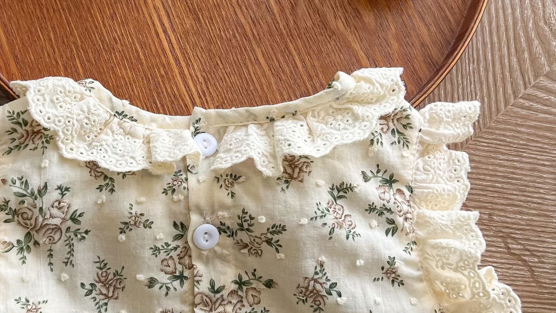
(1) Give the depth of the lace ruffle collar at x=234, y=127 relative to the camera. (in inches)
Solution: 20.4
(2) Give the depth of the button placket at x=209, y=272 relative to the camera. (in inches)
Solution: 20.1
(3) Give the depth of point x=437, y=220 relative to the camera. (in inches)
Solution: 19.9
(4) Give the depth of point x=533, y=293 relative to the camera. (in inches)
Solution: 21.2
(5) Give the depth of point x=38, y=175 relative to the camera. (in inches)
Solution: 20.0
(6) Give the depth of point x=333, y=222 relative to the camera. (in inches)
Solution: 19.9
